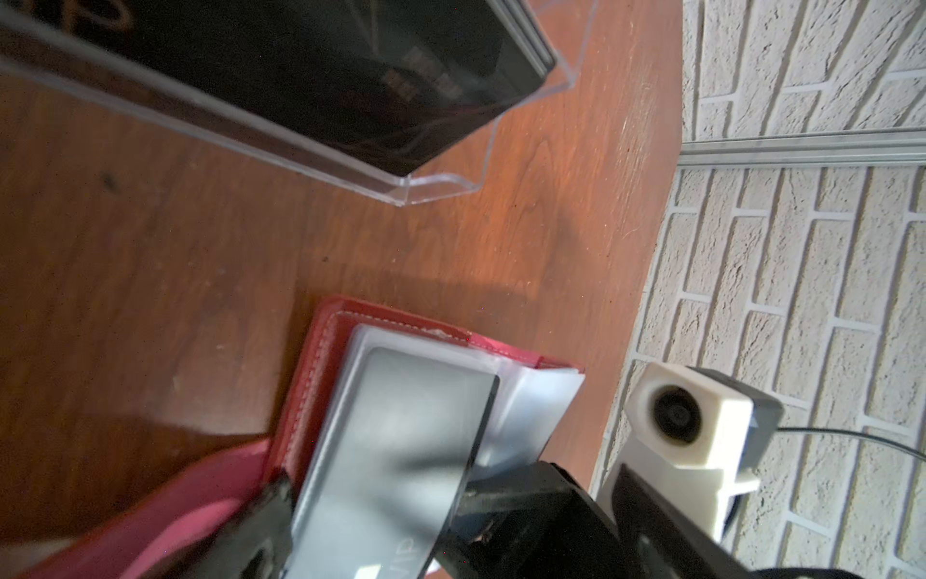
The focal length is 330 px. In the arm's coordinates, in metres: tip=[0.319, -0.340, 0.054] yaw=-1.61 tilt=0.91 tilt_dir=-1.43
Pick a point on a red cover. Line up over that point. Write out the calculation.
Red cover: pixel (181, 513)
Going straight down, the gripper lands at: (410, 461)
Gap right in the picture ≈ -0.052 m
Gap up in the picture ≈ 0.014 m (measured in the arm's xy plane; from this camera angle, the point appears below the landing spot)
Picture right, in the arm's axes = (cos(yaw), sin(yaw)) = (cos(-1.61), sin(-1.61)) = (-0.039, -0.999)
Picture up, in the arm's axes = (-sin(yaw), cos(yaw)) = (0.999, -0.039)
Move = gap right · picture right + gap up · picture up = -0.052 · (-0.039, -0.999) + 0.014 · (0.999, -0.039) = (0.016, 0.051) m
Goal = tip + move = (0.319, -0.340) + (0.016, 0.051) = (0.335, -0.289) m
Length of the move = √(0.016² + 0.051²) = 0.053 m
Lined up before the move (within 0.02 m)? 0.053 ≥ 0.02, so no
